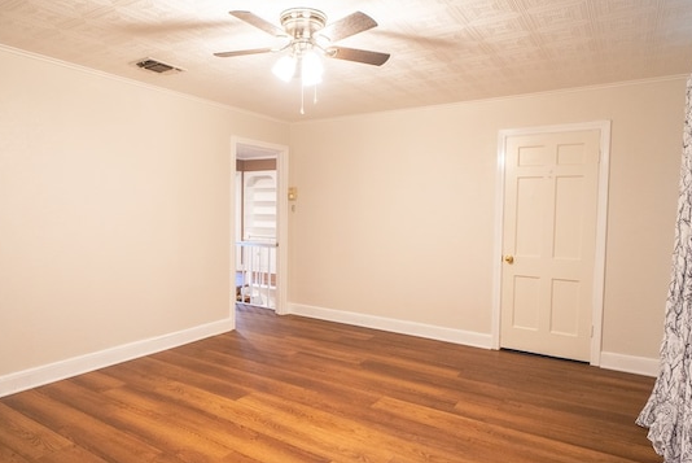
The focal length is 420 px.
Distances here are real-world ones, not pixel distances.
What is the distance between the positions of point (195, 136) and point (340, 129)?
5.94 feet

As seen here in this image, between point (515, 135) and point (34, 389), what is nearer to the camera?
point (34, 389)

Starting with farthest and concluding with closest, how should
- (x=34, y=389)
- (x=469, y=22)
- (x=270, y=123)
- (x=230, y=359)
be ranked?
1. (x=270, y=123)
2. (x=230, y=359)
3. (x=34, y=389)
4. (x=469, y=22)

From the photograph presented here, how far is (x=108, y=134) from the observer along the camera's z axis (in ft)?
12.1

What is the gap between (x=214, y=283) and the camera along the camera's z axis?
474cm

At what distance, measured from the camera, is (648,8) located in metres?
2.39

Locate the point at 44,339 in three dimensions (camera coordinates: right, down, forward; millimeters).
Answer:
(-2432, 868, 3301)

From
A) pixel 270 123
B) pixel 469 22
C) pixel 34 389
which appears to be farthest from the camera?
pixel 270 123

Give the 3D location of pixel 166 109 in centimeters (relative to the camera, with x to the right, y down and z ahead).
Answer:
(-179, -121, 413)

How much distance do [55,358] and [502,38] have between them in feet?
13.7

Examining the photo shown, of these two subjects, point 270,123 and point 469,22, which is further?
point 270,123

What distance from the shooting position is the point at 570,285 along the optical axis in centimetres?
412

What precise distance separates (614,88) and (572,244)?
4.75ft

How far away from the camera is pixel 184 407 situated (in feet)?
9.75

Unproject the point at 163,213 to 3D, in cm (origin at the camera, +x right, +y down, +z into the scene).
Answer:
(-184, -18, 418)

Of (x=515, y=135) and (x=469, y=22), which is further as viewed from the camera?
(x=515, y=135)

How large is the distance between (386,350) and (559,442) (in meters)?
1.94

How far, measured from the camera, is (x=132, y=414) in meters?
2.85

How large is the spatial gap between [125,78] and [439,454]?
3.92 meters

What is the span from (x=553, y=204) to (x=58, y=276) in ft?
14.8

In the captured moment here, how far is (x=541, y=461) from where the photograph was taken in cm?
244

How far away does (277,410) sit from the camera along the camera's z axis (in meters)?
2.97

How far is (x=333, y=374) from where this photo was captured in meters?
3.69
